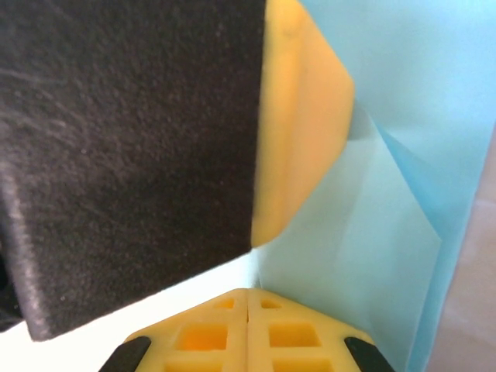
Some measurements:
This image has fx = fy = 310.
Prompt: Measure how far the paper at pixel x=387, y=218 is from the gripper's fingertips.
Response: about 4.8 centimetres

